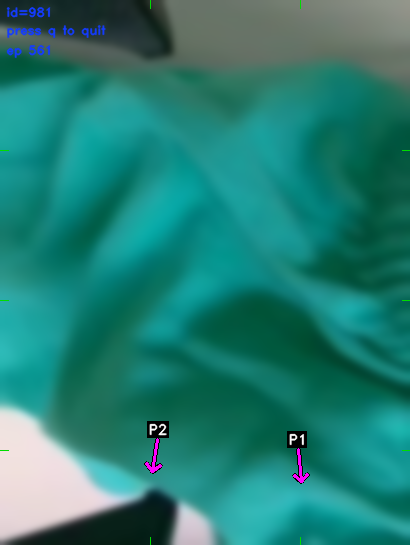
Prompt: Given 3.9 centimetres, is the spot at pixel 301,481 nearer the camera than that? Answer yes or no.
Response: No.

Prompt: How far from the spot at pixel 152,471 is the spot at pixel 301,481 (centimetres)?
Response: About 2.3 centimetres.

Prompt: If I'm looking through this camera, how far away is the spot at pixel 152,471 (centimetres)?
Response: About 10.3 centimetres.

